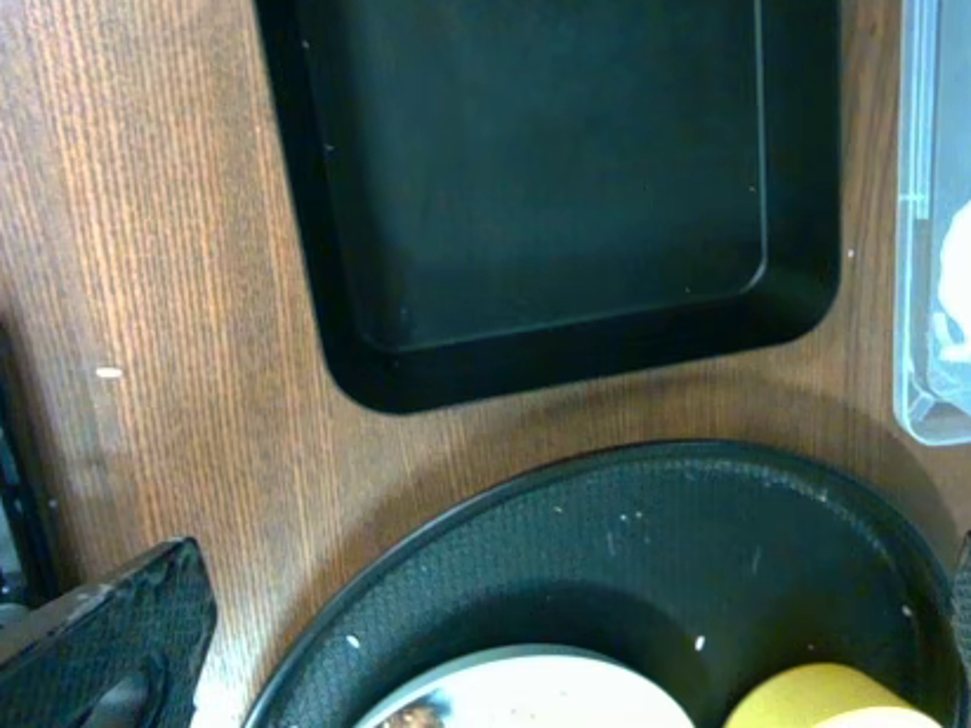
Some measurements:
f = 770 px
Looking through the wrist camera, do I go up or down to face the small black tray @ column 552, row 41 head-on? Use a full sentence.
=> For pointing at the small black tray @ column 552, row 41, the required shift in the wrist image is up.
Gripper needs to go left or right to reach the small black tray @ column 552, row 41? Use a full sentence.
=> The lateral correction needed for the small black tray @ column 552, row 41 is to the left.
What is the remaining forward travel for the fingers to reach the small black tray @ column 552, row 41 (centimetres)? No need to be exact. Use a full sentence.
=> The forward distance from the fingertips along the gripper's pointing direction to the small black tray @ column 552, row 41 is 22 cm.
